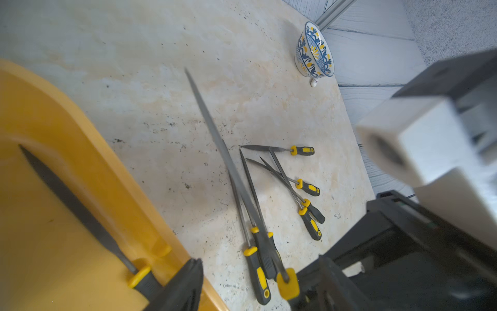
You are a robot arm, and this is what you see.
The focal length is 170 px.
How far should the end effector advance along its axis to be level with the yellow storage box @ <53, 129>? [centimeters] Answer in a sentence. Counting only the direction the gripper points, the yellow storage box @ <53, 129> is ahead of the jaw tips by 4.3 centimeters.
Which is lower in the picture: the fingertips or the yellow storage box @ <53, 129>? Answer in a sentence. In the picture, the fingertips appear lower than the yellow storage box @ <53, 129>.
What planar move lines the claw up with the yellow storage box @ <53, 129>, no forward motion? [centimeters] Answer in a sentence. The gripper is lined up with the yellow storage box @ <53, 129> once it moves 12.4 centimeters left and 5.6 centimeters up.
